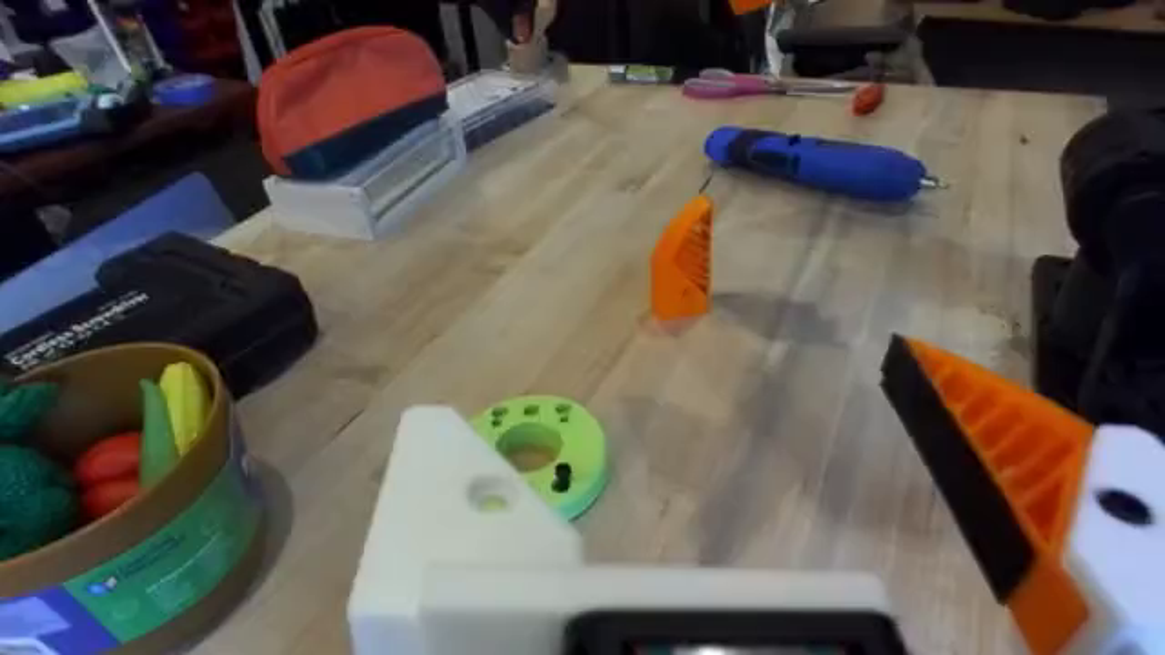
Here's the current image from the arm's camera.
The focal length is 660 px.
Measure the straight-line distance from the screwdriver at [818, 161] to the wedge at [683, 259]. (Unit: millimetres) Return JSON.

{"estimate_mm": 229}

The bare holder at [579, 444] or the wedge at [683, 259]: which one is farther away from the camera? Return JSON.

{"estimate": "wedge"}

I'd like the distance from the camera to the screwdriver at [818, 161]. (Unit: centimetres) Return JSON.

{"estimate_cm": 60.1}

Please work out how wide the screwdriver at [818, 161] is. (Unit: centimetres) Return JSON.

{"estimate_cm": 4.7}

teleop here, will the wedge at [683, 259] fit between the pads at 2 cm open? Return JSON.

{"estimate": false}

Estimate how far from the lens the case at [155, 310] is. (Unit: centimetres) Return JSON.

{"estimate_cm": 44.3}

